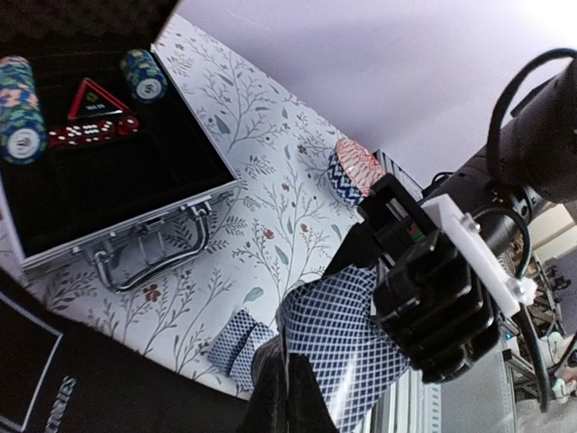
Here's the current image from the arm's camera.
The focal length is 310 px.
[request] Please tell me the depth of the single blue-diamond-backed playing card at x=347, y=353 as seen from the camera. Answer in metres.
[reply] Its depth is about 0.121 metres.
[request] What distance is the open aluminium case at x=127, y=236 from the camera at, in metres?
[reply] Around 0.208 metres.
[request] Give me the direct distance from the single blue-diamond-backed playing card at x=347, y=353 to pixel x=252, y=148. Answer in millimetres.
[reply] approx 303 millimetres
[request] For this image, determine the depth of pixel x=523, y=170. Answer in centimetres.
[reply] About 12.1 centimetres from the camera.
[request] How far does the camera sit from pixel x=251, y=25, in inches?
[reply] It's about 20.2 inches away.
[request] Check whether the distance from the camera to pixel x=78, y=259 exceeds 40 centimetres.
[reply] no
